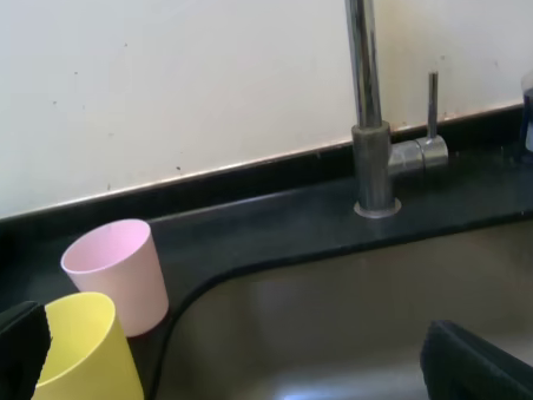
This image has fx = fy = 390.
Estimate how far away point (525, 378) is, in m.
0.070
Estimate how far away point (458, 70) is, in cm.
47.7
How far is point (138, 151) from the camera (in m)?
0.514
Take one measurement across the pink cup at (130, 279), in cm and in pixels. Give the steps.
Real span ≈ 10.8 cm
Edge pixels: (93, 230), (161, 320)
Span in pixels = √((161 − 93)² + (320 − 230)²) = 113 px
